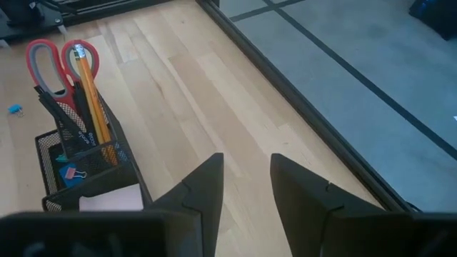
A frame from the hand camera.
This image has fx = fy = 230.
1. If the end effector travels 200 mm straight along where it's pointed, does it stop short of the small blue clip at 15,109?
Yes.
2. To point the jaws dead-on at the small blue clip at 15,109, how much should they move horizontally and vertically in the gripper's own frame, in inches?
Left: 14.0 in, down: 1.9 in.
